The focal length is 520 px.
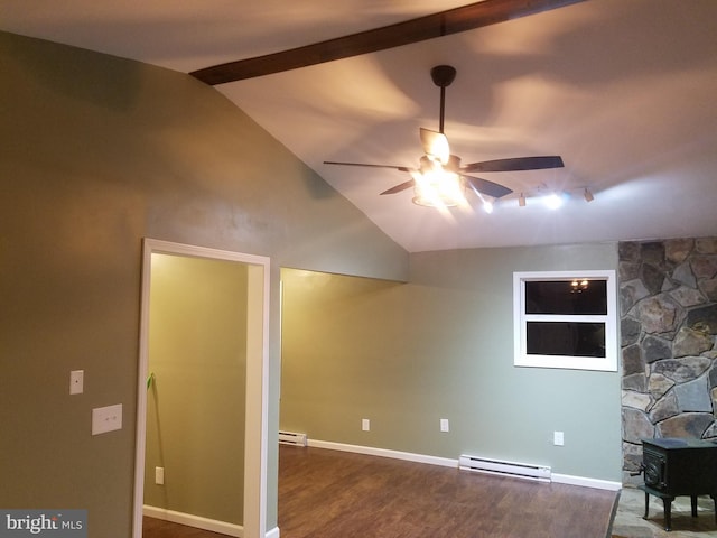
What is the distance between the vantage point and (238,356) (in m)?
3.88

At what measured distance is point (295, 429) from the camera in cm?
644

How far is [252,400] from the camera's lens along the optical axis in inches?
145

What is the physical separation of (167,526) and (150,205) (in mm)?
2599

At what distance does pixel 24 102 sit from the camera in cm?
229

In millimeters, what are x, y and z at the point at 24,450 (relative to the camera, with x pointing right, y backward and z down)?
(-1446, -2242, 782)

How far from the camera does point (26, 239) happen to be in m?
2.27

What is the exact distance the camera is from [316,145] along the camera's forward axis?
380cm

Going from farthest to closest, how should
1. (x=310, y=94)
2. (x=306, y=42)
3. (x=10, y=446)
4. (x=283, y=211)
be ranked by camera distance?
1. (x=283, y=211)
2. (x=310, y=94)
3. (x=306, y=42)
4. (x=10, y=446)

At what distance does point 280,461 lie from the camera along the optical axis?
5719mm

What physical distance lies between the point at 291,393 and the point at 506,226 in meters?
3.36

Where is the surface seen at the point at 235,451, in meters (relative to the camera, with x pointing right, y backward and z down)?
(-0.91, -3.86, 1.35)

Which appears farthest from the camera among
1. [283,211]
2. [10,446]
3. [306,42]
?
[283,211]

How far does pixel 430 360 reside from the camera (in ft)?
18.9

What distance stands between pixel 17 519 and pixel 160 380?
1925mm

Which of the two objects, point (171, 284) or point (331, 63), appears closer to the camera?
point (331, 63)

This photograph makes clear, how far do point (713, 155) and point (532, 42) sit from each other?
1.65 metres

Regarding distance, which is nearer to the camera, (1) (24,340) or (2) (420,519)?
(1) (24,340)

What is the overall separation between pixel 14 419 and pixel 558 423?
14.9 ft

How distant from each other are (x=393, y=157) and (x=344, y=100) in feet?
2.51

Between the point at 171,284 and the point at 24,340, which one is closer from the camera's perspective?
the point at 24,340

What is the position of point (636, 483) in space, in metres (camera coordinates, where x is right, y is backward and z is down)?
(2.54, -4.73, 1.96)

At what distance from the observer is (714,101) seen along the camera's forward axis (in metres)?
2.70
